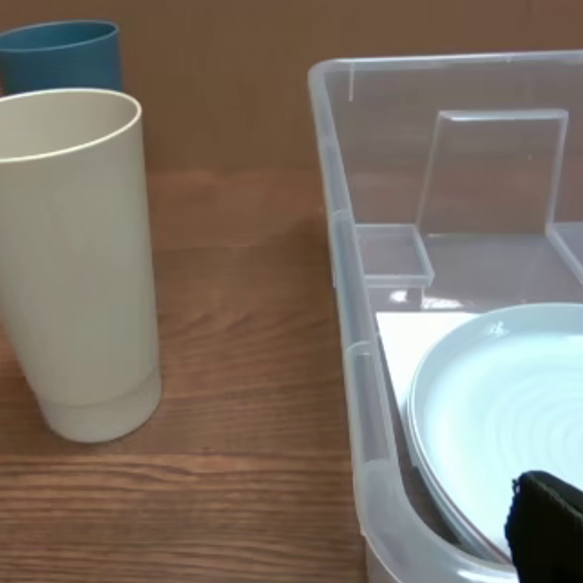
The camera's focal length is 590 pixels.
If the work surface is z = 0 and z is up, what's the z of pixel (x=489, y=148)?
7.2 centimeters.

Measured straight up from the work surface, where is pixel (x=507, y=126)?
8.8 centimeters.

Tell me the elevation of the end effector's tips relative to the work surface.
16.2 centimeters.

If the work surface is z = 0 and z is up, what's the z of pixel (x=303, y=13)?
14.4 centimeters.

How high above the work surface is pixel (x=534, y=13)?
13.3 centimeters.

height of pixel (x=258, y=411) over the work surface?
0.0 centimeters.

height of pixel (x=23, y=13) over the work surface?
16.0 centimeters.

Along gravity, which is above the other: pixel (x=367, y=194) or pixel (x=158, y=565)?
Pixel (x=367, y=194).

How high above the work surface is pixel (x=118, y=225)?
12.7 centimeters.

